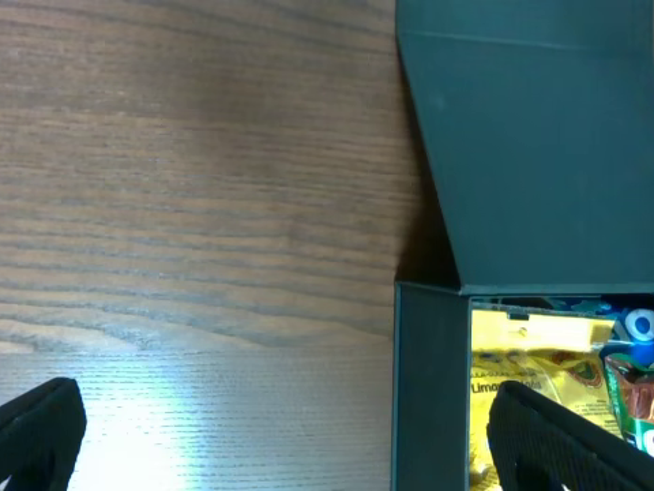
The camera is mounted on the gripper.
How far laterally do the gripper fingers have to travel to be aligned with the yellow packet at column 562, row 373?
Right by 156 mm
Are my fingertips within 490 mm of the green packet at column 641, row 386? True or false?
True
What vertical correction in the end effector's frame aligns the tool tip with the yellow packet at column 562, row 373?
Down by 98 mm
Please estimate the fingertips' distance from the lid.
249 mm
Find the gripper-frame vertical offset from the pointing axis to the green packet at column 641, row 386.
Down by 98 mm
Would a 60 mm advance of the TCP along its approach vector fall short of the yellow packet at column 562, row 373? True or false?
True
